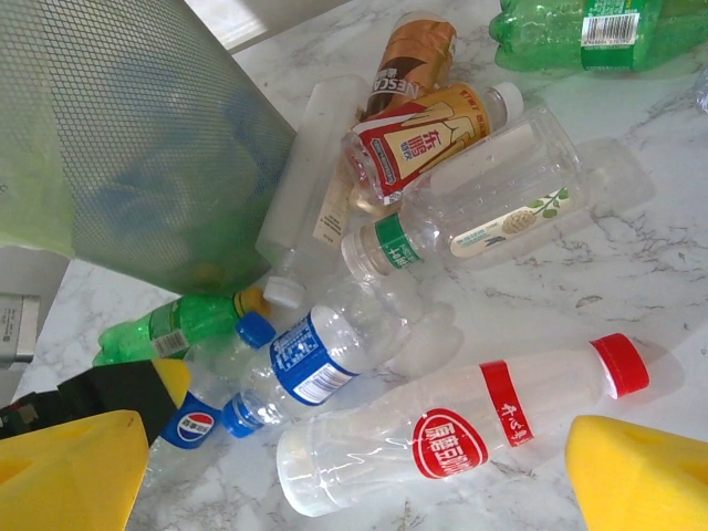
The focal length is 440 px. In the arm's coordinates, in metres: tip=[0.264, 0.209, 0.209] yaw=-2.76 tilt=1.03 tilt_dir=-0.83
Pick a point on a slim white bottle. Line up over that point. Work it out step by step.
Slim white bottle: pixel (438, 426)
Spot straight below the gripper: (538, 480)
Offset right in the picture ≈ -0.035 m
Offset up in the picture ≈ 0.024 m
Picture right, in the arm's axes = (cos(yaw), sin(yaw)) = (cos(-2.76), sin(-2.76)) = (-0.928, -0.372)
Picture up, in the arm's axes = (-sin(yaw), cos(yaw)) = (0.372, -0.928)
Move = offset right × picture right + offset up × picture up = -0.035 × (-0.928, -0.372) + 0.024 × (0.372, -0.928) = (0.041, -0.009) m
Target = tip + move = (0.264, 0.209) + (0.041, -0.009) = (0.305, 0.200) m
Length of the move = √(0.041² + (-0.009)²) = 0.042 m
Lined up already (within 0.02 m)? 0.042 ≥ 0.02, so no
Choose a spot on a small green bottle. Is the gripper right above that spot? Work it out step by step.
Small green bottle: pixel (193, 318)
Spot straight below the gripper: (538, 480)
Offset right in the picture ≈ -0.243 m
Offset up in the picture ≈ 0.127 m
Picture right, in the arm's axes = (cos(yaw), sin(yaw)) = (cos(-2.76), sin(-2.76)) = (-0.928, -0.372)
Picture up, in the arm's axes = (-sin(yaw), cos(yaw)) = (0.372, -0.928)
Move = offset right × picture right + offset up × picture up = -0.243 × (-0.928, -0.372) + 0.127 × (0.372, -0.928) = (0.273, -0.027) m
Target = tip + move = (0.264, 0.209) + (0.273, -0.027) = (0.537, 0.182) m
Length of the move = √(0.273² + (-0.027)²) = 0.274 m
Lined up (within 0.02 m)? 0.274 ≥ 0.02, so no
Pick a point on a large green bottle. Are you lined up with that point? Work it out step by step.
Large green bottle: pixel (539, 33)
Spot straight below the gripper: (538, 480)
Offset right in the picture ≈ 0.064 m
Offset up in the picture ≈ 0.278 m
Picture right, in the arm's axes = (cos(yaw), sin(yaw)) = (cos(-2.76), sin(-2.76)) = (-0.928, -0.372)
Picture up, in the arm's axes = (-sin(yaw), cos(yaw)) = (0.372, -0.928)
Move = offset right × picture right + offset up × picture up = 0.064 × (-0.928, -0.372) + 0.278 × (0.372, -0.928) = (0.044, -0.282) m
Target = tip + move = (0.264, 0.209) + (0.044, -0.282) = (0.308, -0.073) m
Length of the move = √(0.044² + (-0.282)²) = 0.285 m
Lined up (within 0.02 m)? 0.285 ≥ 0.02, so no
